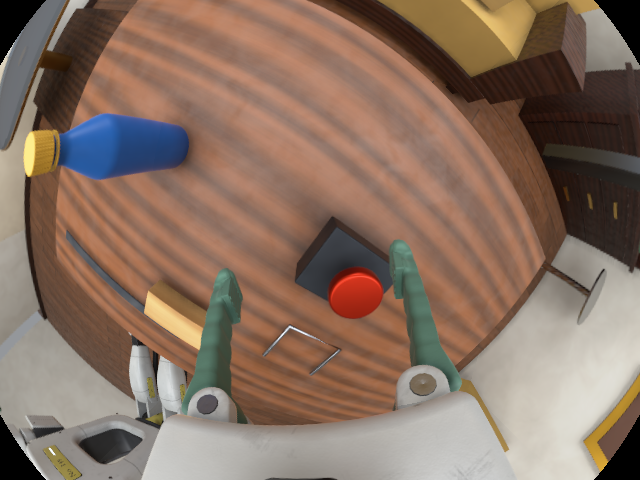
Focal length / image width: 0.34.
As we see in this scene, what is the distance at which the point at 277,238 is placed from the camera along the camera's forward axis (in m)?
0.276

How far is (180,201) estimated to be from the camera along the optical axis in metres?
0.252

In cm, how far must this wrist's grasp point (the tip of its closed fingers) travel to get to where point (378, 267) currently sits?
9.7

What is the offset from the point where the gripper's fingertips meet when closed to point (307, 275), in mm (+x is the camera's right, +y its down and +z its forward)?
(-8, 13, 65)

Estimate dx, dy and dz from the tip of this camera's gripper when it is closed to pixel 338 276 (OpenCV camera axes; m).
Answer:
(0.024, 0.009, 0.031)

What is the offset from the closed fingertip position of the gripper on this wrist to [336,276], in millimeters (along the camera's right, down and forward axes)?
(22, 9, 34)

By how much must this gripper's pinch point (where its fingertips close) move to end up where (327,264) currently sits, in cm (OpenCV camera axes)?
(1.4, 0.0, 6.1)

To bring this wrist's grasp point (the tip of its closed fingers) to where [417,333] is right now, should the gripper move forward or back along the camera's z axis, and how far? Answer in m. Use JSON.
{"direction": "back", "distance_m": 0.093}

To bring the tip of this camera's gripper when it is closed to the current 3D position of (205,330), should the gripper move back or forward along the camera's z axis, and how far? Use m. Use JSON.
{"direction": "back", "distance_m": 0.072}

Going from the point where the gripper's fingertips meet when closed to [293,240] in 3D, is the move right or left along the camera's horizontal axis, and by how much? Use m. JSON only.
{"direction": "left", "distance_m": 0.028}

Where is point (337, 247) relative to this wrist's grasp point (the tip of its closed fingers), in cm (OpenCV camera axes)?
(2.5, -1.8, 5.5)

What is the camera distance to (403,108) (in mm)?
225

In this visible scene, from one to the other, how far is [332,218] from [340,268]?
0.060 meters

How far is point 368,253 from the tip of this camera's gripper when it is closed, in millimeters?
84

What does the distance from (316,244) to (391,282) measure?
10.0cm

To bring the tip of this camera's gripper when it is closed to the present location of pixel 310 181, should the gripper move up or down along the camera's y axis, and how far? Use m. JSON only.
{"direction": "up", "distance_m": 0.095}

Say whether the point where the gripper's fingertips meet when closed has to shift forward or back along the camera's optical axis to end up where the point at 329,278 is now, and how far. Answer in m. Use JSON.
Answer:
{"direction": "forward", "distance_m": 0.067}

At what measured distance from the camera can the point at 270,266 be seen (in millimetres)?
289

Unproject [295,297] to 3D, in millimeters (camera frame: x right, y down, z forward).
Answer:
(-35, 83, 308)

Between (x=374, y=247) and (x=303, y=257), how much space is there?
8.9 centimetres
